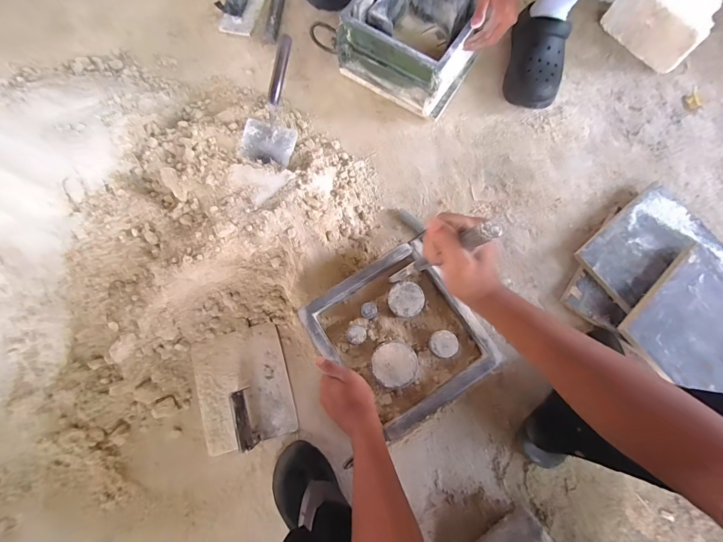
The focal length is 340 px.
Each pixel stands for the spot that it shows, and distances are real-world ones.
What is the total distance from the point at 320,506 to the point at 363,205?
537mm

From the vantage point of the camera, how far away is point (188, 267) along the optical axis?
0.571 m

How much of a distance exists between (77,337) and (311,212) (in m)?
0.491

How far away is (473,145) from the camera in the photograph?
72.6cm

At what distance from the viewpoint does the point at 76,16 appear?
850mm

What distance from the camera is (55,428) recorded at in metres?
0.574

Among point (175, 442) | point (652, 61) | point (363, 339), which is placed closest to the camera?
point (363, 339)

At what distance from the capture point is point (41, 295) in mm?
577

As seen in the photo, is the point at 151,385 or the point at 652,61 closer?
the point at 151,385

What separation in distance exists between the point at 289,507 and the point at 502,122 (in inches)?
33.34

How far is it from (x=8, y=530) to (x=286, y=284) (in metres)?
0.610

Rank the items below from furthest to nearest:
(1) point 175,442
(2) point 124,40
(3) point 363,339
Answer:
(2) point 124,40
(1) point 175,442
(3) point 363,339

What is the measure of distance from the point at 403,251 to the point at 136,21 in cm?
91.1

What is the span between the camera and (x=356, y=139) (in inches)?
28.74

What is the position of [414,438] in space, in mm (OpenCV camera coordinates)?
(97, 304, 611)

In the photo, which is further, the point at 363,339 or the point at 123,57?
the point at 123,57

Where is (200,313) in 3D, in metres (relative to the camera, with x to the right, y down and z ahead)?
(-0.298, 0.078, 0.625)

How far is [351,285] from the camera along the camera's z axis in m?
0.551

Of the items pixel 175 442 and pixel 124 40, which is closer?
pixel 175 442

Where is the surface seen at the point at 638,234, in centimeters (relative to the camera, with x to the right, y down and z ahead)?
(54.3, -7.1, 65.8)

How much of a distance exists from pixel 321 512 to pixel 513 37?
1002 mm

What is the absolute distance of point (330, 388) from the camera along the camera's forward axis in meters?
0.490

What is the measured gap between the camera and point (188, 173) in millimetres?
644
